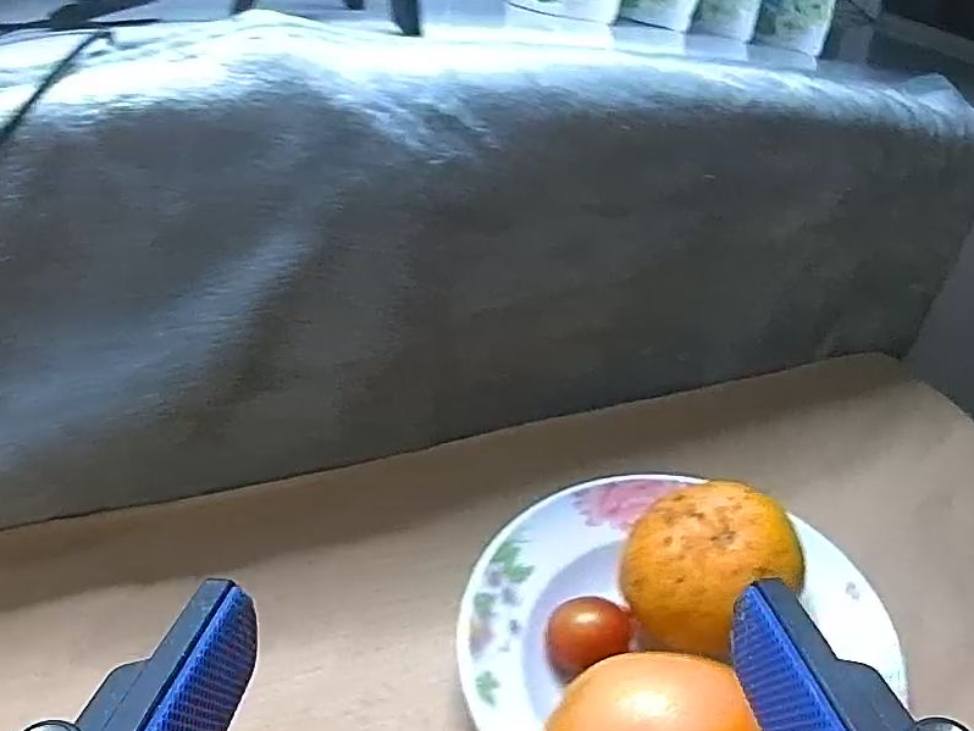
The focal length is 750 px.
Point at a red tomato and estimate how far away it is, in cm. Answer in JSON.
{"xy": [586, 632], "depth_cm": 27.1}
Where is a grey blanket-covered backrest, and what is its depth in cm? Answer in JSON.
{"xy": [261, 247], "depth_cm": 25.3}
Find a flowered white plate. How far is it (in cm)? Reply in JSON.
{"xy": [559, 549], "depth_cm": 30.9}
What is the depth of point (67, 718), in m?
0.23
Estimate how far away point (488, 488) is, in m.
0.35
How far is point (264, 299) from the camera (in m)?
0.26
